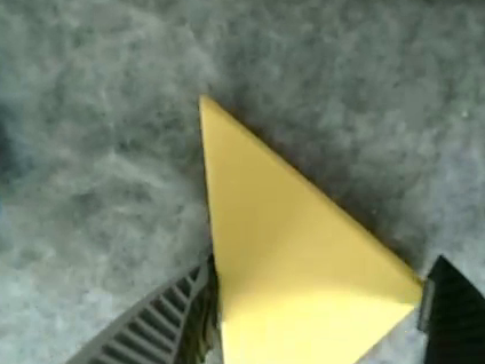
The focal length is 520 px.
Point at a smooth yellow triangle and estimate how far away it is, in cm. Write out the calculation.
Position in the image: (313, 291)
Edges: (219, 282), (405, 264)
Size in the image = √((405 − 219)² + (282 − 264)²) = 187 px
True size ≈ 4.0 cm
Depth = focal length × true size ÷ size in the image = 520 × 4.0 ÷ 187 = 11.1 cm
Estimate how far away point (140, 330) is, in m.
0.096
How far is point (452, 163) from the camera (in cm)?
11.1
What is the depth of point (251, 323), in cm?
11.8
